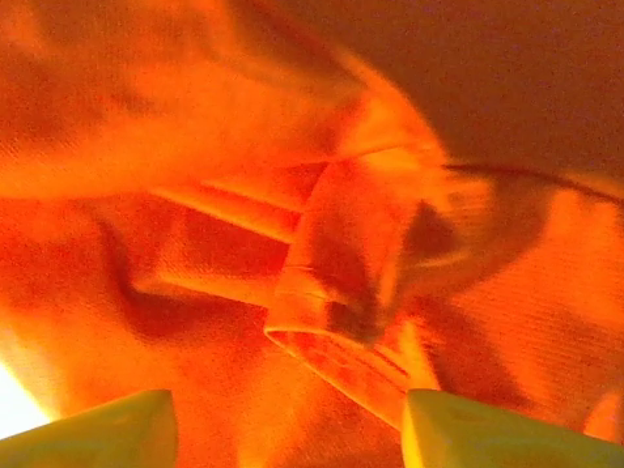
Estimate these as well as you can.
point column 96, row 164 range from camera (meters) = 0.129
point column 559, row 307 distance to camera (meters) = 0.143
real distance point column 39, row 97 to point column 325, row 266 (meters) = 0.088
spatial distance point column 391, row 124 to point column 96, row 164 (meters) = 0.076
farther target (point column 325, row 266, point column 395, row 463) = point column 395, row 463
point column 391, row 124 z distance from camera (meters) = 0.129
point column 39, row 97 depth from viewpoint (meters) = 0.130
